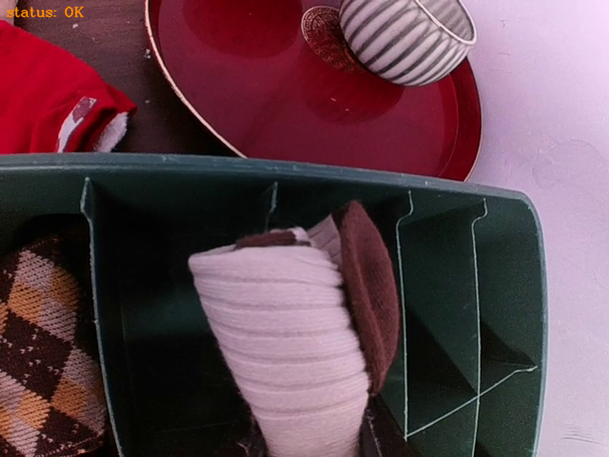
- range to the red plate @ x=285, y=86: 20.1 centimeters
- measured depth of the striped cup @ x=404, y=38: 17.9 centimeters
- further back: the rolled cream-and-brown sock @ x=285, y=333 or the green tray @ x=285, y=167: the green tray
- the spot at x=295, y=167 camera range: 10.3 centimeters
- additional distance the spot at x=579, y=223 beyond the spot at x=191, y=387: 7.0 centimeters
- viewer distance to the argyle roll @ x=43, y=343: 8.4 centimeters
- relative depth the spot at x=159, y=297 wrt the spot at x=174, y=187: 5.1 centimeters
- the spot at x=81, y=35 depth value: 14.4 centimeters
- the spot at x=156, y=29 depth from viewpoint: 15.6 centimeters
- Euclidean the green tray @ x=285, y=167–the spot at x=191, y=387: 12.5 centimeters
